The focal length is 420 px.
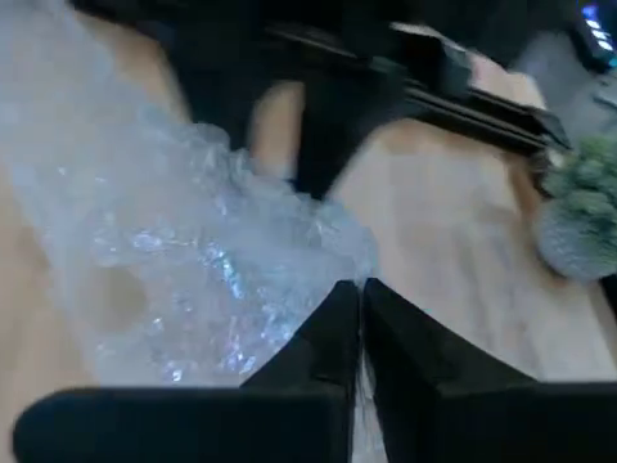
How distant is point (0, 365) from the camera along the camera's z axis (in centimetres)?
22.6

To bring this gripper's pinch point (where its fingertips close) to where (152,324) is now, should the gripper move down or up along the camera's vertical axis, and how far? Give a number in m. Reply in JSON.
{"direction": "down", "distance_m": 0.038}

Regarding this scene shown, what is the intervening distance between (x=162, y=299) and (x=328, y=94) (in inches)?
6.42

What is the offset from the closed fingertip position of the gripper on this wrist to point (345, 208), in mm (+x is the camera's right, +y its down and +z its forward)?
(19, -39, 270)

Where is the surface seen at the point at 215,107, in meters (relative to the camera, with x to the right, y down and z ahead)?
(-0.034, -0.046, 0.155)

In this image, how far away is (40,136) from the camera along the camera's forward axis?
0.979 feet

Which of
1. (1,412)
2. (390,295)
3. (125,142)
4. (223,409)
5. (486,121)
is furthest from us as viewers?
(486,121)

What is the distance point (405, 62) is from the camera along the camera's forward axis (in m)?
0.199

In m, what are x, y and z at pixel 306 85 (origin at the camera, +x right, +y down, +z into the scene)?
(-0.001, -0.066, 0.190)

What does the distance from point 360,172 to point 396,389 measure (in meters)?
0.351

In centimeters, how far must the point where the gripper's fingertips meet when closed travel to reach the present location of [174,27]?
11.0

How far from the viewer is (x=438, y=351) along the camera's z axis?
68mm

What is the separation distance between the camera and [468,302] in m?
0.378

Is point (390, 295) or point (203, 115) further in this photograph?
point (203, 115)

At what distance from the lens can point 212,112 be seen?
15.6 centimetres

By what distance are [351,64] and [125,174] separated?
0.195m

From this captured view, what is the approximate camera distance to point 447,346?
0.069 m

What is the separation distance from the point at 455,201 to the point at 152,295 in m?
0.320

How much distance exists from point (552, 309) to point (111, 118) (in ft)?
1.450

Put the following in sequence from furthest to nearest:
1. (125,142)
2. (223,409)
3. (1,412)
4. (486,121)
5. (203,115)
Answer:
1. (486,121)
2. (125,142)
3. (1,412)
4. (203,115)
5. (223,409)

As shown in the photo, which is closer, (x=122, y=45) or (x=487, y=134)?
(x=122, y=45)

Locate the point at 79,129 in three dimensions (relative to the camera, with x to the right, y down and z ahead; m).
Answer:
(-0.168, -0.075, 0.310)

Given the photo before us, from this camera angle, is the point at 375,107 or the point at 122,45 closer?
the point at 375,107

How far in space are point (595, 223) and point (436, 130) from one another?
0.211 m

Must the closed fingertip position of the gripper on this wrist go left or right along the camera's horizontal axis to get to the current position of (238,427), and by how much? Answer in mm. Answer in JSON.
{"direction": "left", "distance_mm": 20}

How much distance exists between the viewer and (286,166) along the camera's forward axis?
1.217 feet

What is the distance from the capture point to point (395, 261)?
1.209 feet
